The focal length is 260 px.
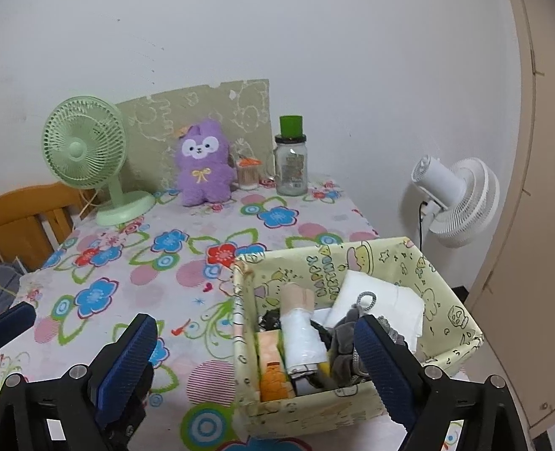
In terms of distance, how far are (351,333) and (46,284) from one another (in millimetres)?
528

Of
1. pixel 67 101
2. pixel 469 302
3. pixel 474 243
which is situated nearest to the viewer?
pixel 67 101

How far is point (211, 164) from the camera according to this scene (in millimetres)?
578

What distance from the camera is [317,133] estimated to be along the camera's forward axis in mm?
693

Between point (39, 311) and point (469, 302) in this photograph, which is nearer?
point (39, 311)

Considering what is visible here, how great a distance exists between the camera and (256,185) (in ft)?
2.20

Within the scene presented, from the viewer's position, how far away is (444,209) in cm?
65.6

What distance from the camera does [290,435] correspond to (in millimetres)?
154

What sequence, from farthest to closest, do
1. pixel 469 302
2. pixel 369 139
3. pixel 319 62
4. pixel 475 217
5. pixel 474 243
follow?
pixel 469 302 > pixel 474 243 > pixel 369 139 > pixel 319 62 > pixel 475 217

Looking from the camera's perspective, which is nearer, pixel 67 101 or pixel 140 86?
pixel 67 101

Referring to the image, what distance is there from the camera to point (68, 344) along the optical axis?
243 millimetres

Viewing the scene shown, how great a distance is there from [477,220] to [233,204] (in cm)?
62.9

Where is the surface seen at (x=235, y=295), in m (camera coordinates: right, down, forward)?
(-0.033, 0.056, 0.202)

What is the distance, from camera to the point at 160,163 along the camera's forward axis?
2.198 ft

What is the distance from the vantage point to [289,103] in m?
0.65

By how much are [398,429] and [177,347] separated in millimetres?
257

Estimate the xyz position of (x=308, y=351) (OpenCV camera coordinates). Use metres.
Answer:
(0.027, 0.102, 0.195)

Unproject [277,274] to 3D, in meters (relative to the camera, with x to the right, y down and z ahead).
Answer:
(0.000, 0.049, 0.260)

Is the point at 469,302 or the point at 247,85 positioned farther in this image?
the point at 469,302

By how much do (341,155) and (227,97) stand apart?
1.177 ft

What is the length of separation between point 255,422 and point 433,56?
0.96 meters

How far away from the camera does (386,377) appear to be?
77 millimetres

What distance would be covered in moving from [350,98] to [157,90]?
52.5 cm
